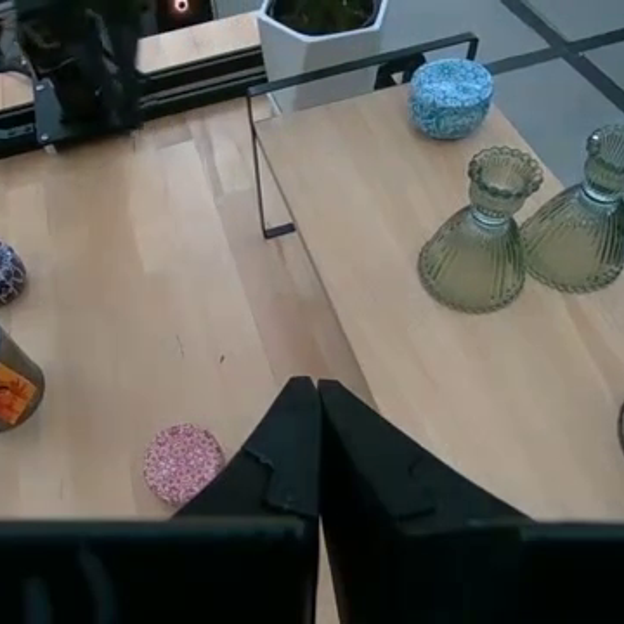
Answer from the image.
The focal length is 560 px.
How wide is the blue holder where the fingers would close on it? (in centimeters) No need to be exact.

6

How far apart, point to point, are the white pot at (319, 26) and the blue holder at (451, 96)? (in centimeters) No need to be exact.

22

